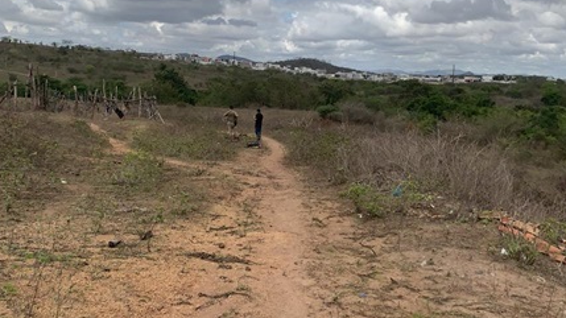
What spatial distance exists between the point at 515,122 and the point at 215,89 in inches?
857

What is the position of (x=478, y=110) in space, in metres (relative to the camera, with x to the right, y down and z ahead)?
(9.63, -2.40, 28.28)

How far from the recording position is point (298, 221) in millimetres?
8647

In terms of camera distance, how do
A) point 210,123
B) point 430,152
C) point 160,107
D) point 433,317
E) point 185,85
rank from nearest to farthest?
point 433,317
point 430,152
point 210,123
point 160,107
point 185,85

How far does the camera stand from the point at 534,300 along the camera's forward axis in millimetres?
5344

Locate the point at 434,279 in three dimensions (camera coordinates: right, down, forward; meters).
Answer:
(1.57, 1.24, 5.87)

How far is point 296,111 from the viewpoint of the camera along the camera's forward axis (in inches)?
1373

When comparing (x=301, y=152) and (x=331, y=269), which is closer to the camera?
(x=331, y=269)

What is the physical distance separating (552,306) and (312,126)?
22.4 m

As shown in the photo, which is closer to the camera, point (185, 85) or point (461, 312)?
point (461, 312)

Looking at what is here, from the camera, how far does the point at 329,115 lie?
1188 inches

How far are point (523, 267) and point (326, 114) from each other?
24.6m

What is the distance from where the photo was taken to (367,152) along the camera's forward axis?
12092 millimetres

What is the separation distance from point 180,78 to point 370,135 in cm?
2721

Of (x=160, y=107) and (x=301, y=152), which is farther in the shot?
(x=160, y=107)

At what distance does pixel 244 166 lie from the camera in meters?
14.3

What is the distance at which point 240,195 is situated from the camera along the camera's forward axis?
34.2 feet

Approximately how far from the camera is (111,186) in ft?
32.5

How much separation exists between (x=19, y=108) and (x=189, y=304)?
1810cm

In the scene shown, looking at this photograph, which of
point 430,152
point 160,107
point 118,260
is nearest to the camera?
point 118,260

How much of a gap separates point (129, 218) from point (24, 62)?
4833 centimetres

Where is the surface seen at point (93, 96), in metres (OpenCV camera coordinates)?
(-8.18, -2.66, 24.81)

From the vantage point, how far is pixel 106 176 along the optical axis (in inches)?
426
